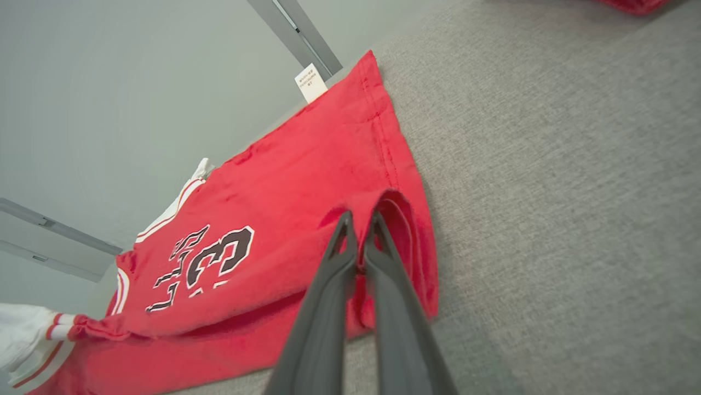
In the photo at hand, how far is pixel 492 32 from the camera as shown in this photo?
187 mm

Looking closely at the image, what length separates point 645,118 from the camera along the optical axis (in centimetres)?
10.4

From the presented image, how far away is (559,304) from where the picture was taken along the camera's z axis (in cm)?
9.3

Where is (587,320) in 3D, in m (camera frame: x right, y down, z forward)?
(0.080, 0.042, 0.087)

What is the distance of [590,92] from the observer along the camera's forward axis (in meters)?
0.123

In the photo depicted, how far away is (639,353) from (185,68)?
68.2cm

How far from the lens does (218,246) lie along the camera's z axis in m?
0.224

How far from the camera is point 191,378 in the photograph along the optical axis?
0.555 feet

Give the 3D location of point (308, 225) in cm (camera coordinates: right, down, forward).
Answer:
(-2.7, 1.9, 17.6)

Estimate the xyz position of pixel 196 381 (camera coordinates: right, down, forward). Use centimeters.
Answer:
(-9.8, 11.9, 16.8)

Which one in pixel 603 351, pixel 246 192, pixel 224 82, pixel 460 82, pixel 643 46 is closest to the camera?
pixel 603 351

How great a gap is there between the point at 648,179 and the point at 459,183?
70mm

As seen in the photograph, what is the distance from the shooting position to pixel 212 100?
0.580m

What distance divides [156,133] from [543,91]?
2.439 feet

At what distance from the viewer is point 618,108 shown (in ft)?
0.369

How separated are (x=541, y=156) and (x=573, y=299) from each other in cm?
6.3

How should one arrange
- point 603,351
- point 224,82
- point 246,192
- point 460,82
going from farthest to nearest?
point 224,82, point 246,192, point 460,82, point 603,351

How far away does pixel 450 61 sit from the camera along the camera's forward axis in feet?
0.643

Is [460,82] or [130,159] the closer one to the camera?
[460,82]

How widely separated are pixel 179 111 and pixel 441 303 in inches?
26.59

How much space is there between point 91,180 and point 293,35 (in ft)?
2.199

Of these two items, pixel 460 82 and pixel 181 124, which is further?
pixel 181 124

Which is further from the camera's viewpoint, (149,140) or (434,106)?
(149,140)
